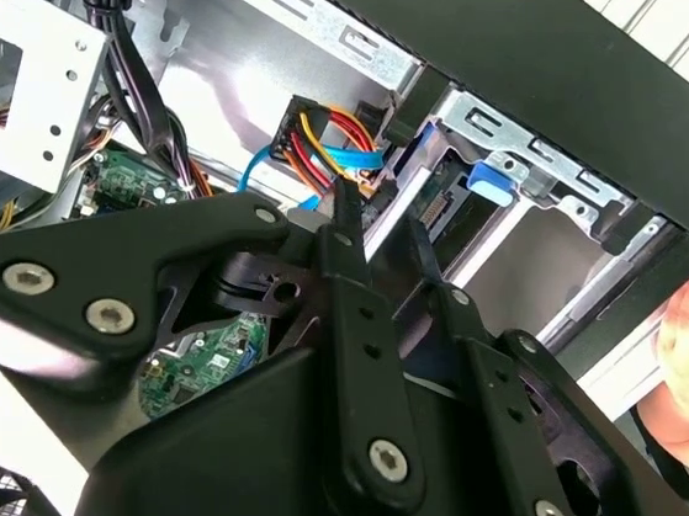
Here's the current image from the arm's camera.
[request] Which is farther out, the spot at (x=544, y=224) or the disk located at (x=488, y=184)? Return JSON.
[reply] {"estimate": "spot at (x=544, y=224)"}
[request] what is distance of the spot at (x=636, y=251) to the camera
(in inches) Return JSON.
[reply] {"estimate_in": 7.3}
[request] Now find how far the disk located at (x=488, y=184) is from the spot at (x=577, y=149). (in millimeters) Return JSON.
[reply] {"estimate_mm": 30}
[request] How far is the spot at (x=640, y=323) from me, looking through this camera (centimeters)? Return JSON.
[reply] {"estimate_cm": 19.4}
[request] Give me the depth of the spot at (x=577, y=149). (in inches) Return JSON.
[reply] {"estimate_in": 6.3}
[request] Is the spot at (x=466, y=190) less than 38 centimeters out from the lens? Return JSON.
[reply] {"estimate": true}
